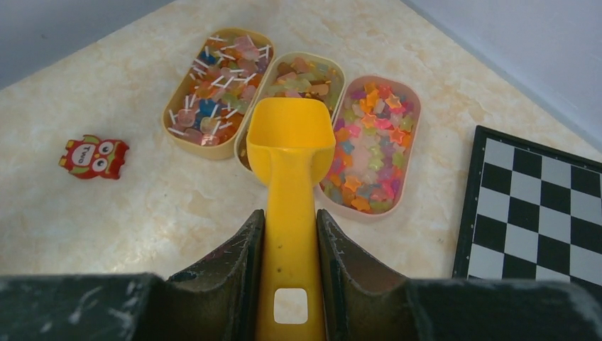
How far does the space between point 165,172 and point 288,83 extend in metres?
0.20

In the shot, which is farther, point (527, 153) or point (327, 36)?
point (327, 36)

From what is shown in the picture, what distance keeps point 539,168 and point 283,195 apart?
0.40 metres

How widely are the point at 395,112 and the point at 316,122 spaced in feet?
0.80

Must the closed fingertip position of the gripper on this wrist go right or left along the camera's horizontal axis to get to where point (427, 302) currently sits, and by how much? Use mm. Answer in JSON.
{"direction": "right", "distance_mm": 18}

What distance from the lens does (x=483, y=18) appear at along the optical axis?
0.46 m

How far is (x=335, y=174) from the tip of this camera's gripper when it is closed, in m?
0.23

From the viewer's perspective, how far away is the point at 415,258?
0.36m

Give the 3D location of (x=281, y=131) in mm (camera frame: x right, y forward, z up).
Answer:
(-12, 184, 24)

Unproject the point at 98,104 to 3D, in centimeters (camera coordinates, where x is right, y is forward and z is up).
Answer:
(-28.7, 42.9, 9.6)

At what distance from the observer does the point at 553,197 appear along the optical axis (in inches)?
14.52

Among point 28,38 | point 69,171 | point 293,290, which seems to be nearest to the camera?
point 293,290

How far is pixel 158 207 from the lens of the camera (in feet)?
1.24

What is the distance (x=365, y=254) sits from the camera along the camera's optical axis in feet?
0.30

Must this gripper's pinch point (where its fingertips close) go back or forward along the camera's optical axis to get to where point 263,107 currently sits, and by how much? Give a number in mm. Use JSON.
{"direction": "forward", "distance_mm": 43}

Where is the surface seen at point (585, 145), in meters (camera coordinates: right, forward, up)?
(0.394, 0.421, 0.038)

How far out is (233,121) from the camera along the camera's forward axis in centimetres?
38.4

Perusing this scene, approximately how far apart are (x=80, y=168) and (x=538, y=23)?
2.048 ft

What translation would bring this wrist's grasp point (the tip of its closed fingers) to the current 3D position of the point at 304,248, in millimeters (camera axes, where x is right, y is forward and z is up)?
(5, -31, -8)

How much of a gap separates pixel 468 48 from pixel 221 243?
475 mm

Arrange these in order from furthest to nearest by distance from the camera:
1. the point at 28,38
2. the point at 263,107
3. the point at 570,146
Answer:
the point at 28,38 → the point at 570,146 → the point at 263,107

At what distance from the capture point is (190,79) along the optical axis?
1.316 feet

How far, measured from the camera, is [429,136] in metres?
0.42

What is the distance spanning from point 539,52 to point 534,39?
2.0 cm

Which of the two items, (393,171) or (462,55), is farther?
(462,55)

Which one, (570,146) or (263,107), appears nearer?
(263,107)

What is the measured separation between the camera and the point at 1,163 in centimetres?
39.3
